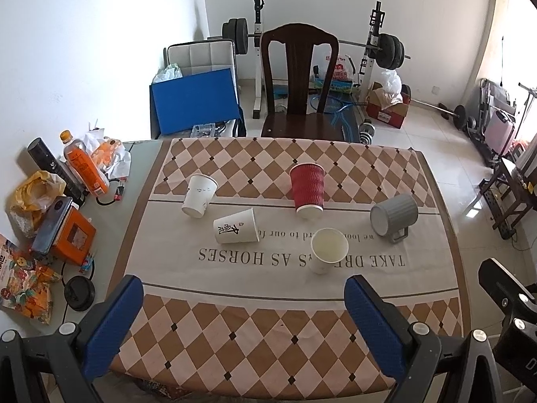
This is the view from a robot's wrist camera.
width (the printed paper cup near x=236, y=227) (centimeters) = 6.2
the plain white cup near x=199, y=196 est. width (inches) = 2.5
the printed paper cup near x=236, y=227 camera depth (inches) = 20.3
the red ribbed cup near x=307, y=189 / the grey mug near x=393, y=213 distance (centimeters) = 21.4
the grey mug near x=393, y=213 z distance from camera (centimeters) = 48.2
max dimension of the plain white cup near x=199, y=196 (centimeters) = 10.7
